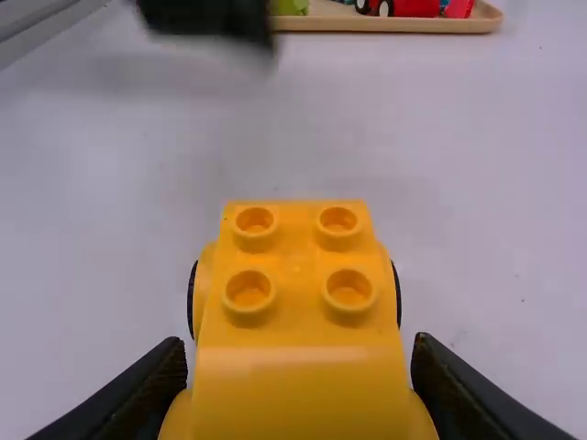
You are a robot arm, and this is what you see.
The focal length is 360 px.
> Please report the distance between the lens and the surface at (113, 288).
Roughly 13.2 cm
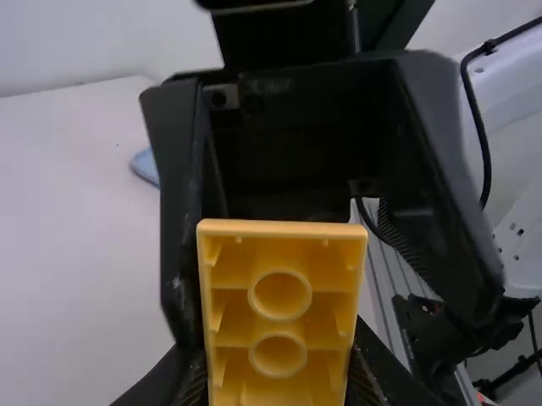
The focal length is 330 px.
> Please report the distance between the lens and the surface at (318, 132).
Roughly 12.5 cm
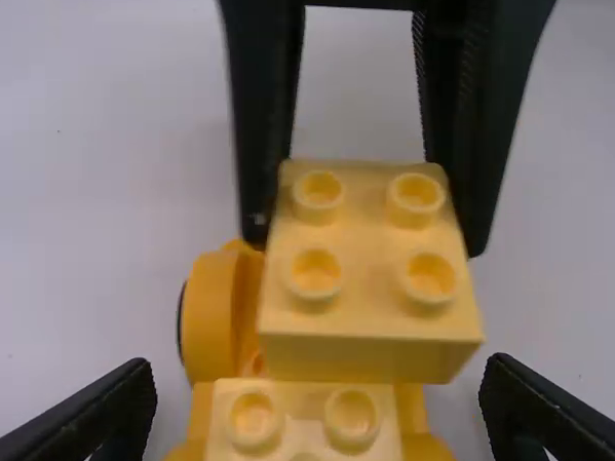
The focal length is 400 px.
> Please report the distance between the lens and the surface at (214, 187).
Roughly 16.0 cm
